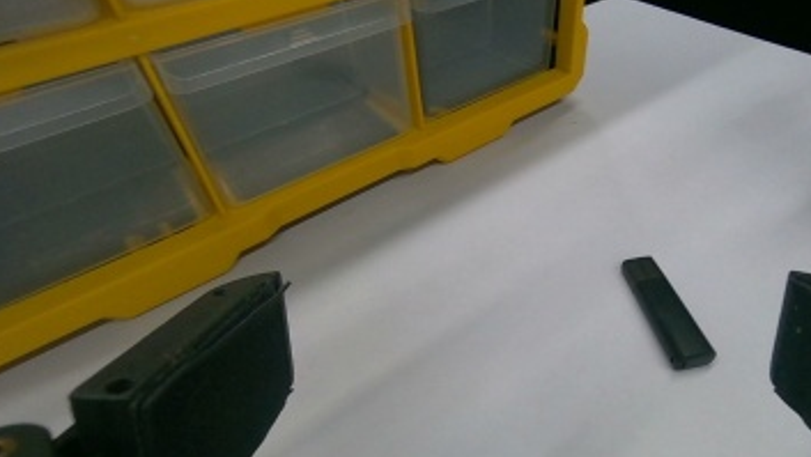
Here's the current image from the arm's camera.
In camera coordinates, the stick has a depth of 0.219 m.
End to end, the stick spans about 0.061 m.
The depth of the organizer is 0.244 m.
